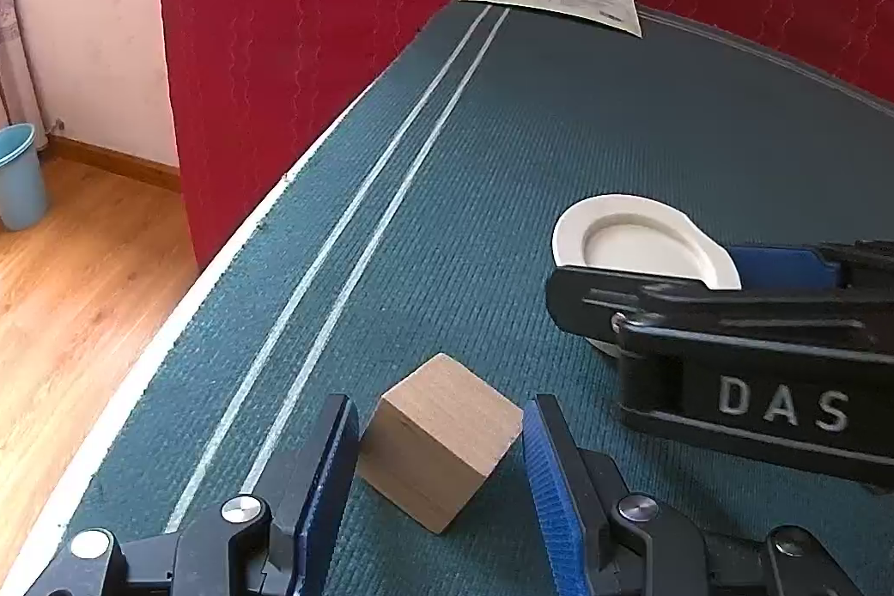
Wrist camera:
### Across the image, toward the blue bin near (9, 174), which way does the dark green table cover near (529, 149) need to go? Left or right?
left

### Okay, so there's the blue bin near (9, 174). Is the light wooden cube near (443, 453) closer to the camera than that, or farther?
closer

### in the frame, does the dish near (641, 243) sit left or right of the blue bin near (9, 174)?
right

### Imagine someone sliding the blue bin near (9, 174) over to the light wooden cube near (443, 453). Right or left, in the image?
right

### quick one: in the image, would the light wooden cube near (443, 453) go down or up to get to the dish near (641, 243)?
up

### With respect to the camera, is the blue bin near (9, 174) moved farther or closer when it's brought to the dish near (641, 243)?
closer

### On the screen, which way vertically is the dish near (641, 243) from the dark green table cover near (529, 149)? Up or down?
down

